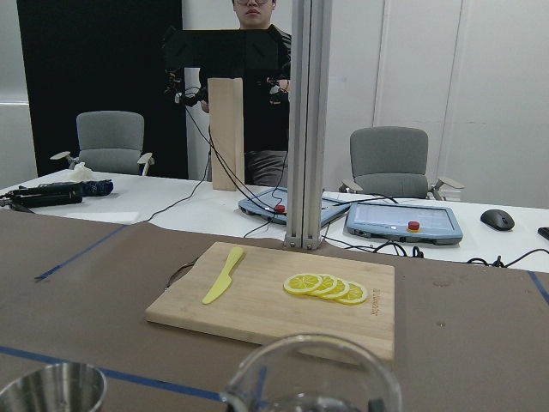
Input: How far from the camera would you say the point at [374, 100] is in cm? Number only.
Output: 246.0
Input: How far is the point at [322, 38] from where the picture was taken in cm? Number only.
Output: 63.1
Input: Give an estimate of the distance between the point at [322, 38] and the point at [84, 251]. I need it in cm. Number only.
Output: 57.7
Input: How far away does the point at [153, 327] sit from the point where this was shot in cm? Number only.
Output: 54.0
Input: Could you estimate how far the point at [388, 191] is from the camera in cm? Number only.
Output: 209.6
